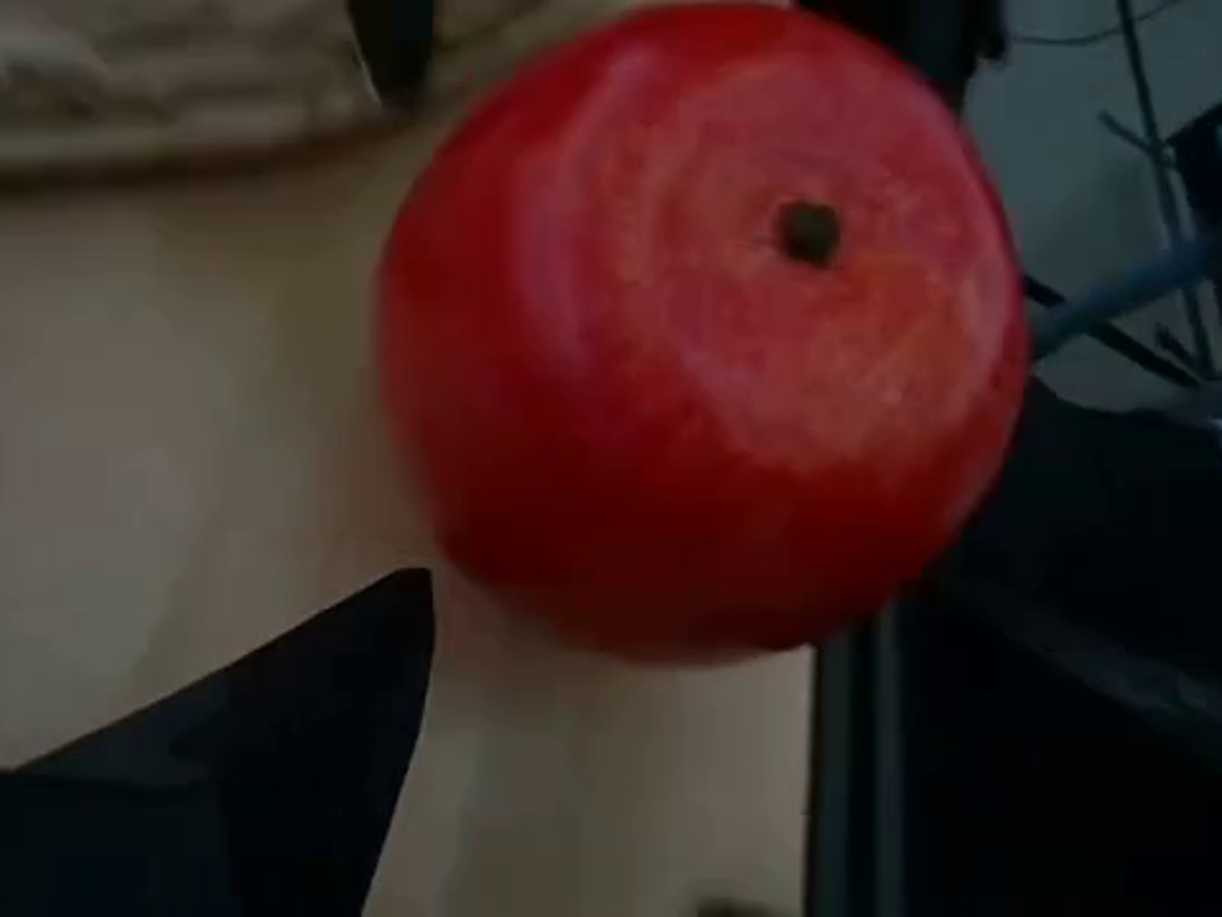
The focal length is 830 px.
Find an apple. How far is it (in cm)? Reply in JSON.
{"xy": [703, 324], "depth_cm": 8.1}
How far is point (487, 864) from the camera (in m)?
0.13
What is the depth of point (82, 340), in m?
0.12
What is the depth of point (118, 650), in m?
0.11
